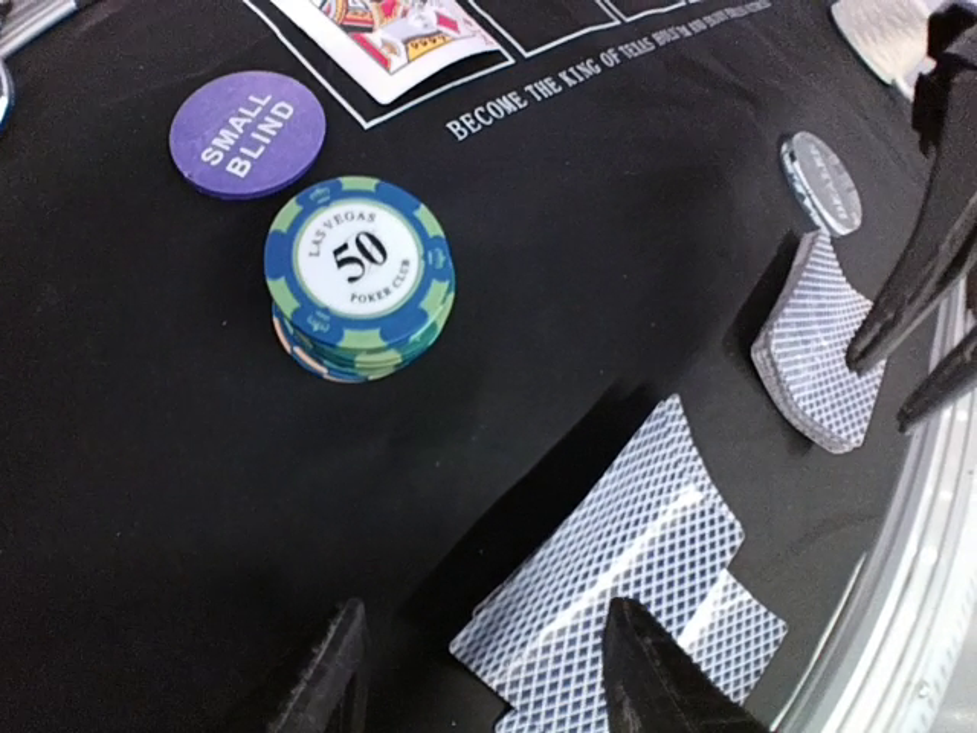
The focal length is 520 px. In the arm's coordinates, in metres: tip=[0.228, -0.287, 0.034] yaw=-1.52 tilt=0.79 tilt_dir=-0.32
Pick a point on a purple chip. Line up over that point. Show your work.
Purple chip: at (246, 136)
Spot straight below the gripper: (446, 599)
Gap right in the picture ≈ -0.064 m
Gap up in the picture ≈ 0.120 m
Picture right, in the arm's axes = (cos(yaw), sin(yaw)) = (cos(-1.52), sin(-1.52)) = (0.051, -0.999)
Picture up, in the arm's axes = (-sin(yaw), cos(yaw)) = (0.999, 0.051)
Move = gap right * picture right + gap up * picture up = -0.064 * (0.051, -0.999) + 0.120 * (0.999, 0.051) = (0.117, 0.070) m
Target = tip + move = (0.228, -0.287) + (0.117, 0.070) = (0.345, -0.217) m
Length of the move = sqrt(0.117^2 + 0.070^2) = 0.136 m
Lined up to begin with (within 0.02 m)? 0.136 >= 0.02, so no
